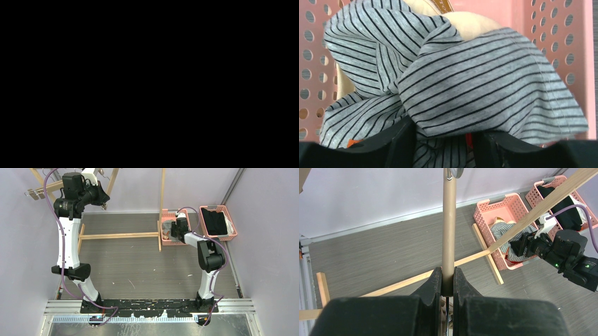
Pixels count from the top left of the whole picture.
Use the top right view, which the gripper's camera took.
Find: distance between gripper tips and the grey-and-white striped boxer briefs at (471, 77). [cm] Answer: 6.4 cm
